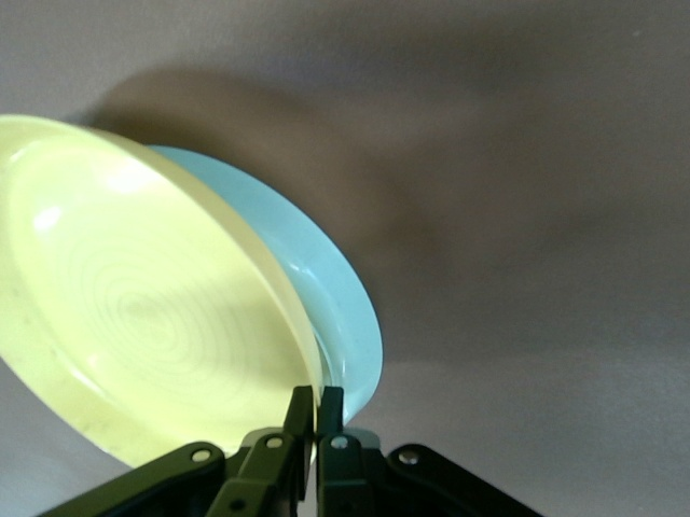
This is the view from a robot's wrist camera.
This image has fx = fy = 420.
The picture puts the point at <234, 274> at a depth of 16 centimetres.
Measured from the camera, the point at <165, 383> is 22 centimetres away.
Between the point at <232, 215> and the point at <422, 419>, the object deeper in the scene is the point at <422, 419>.
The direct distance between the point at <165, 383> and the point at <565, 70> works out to 22 centimetres.
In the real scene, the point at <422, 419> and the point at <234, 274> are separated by 12 centimetres, point to point.
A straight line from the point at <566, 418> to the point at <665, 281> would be 8 centimetres long.
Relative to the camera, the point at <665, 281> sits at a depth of 13 centimetres.
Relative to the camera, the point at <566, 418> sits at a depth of 18 centimetres.
